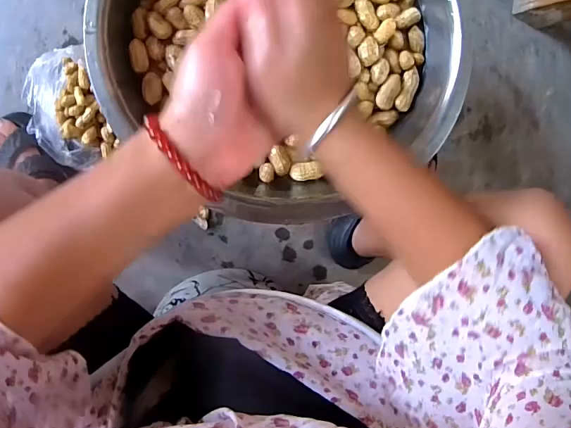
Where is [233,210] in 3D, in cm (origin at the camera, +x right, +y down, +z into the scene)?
(-4.3, -0.3, 35.6)

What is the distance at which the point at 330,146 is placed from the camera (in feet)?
0.84

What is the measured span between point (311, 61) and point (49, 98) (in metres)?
0.58

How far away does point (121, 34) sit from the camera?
0.35 meters

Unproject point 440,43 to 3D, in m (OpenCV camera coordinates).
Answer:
(0.153, -0.164, 0.381)

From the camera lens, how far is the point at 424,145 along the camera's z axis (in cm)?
37.7

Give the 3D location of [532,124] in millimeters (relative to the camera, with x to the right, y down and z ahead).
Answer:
(537, -186, 816)

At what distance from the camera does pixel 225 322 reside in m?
0.36

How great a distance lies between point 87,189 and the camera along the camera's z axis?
0.726 feet

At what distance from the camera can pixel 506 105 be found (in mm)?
794

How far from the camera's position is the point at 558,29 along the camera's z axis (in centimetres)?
77.2

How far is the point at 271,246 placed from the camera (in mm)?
791

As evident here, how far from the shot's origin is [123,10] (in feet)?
1.12
